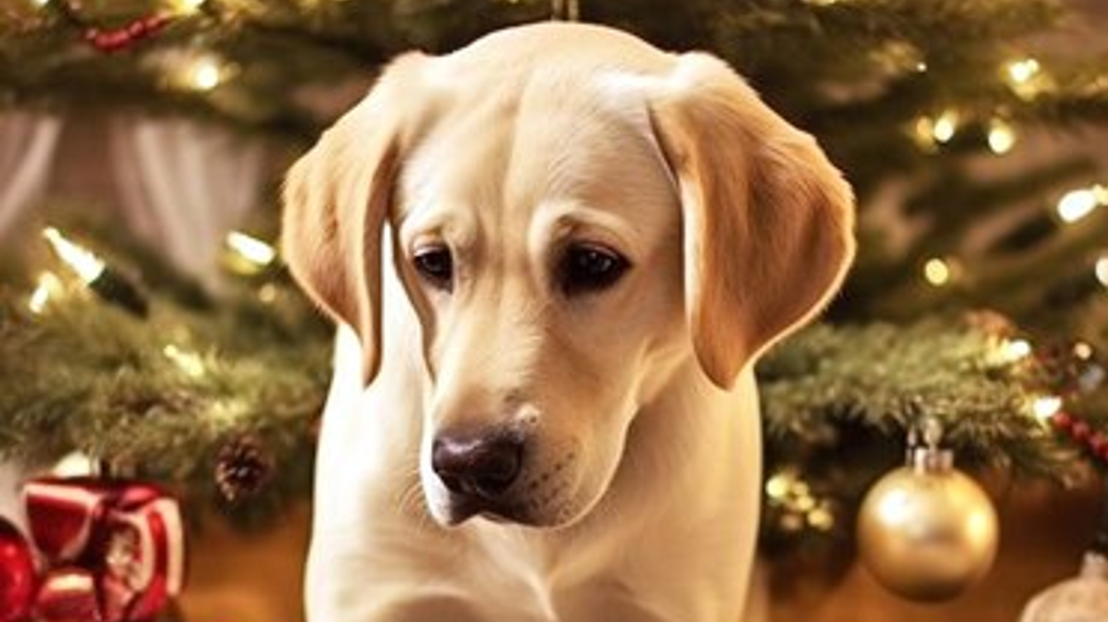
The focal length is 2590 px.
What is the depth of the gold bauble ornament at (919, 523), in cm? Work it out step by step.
Edge pixels: (884, 475), (968, 590)
Physical size ≈ 12.9 cm
Apparent size = √((968 − 884)² + (590 − 475)²) = 142 px
Distance from the camera = focal length × physical size / apparent size = 2590 × 12.9 / 142 = 235.3 cm
